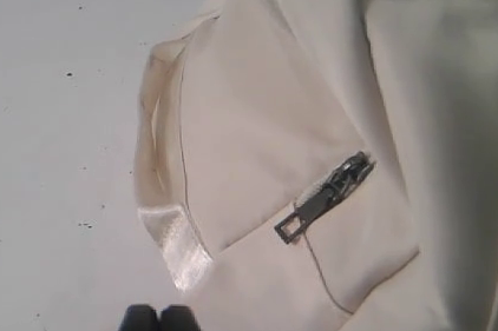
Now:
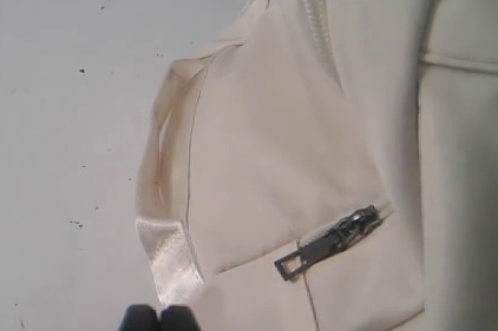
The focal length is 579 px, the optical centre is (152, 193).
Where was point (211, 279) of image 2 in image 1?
[218, 256]
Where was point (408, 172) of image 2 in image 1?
[375, 110]
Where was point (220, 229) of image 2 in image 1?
[219, 204]
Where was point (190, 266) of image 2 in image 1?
[197, 247]
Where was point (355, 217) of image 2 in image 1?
[346, 166]
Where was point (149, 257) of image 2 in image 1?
[158, 245]
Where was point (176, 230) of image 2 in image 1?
[178, 213]
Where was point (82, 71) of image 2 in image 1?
[68, 74]
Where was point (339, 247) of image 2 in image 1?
[334, 201]
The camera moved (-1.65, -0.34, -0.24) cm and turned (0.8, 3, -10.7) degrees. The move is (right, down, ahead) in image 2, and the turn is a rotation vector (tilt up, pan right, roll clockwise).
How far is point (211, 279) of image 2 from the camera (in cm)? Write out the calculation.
Match in image 1: (218, 256)
Lens distortion: small
Without the rotation = (218, 256) rotated by (-0.8, -3, 10.7) degrees = (174, 272)
Disparity in x = 174 - 211 = -37 px
Pixels from centre = 174 - 152 = 22 px
Depth = (focal length * move right - pixels from centre * move ahead) / disparity = (579 * (-1.65) - 22 * (-0.24)) / (-37) = (-955.35 - (-5.28)) / (-37) = -950.07 / (-37) = 25.7 cm
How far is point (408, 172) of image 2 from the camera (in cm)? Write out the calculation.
Match in image 1: (375, 110)
Lens distortion: small
Without the rotation = (375, 110) rotated by (-0.8, -3, 10.7) degrees = (351, 159)
Disparity in x = 351 - 408 = -57 px
Pixels from centre = 351 - 152 = 199 px
Depth = (focal length * move right - pixels from centre * move ahead) / disparity = (579 * (-1.65) - 199 * (-0.24)) / (-57) = (-955.35 - (-47.76)) / (-57) = -907.59 / (-57) = 15.9 cm
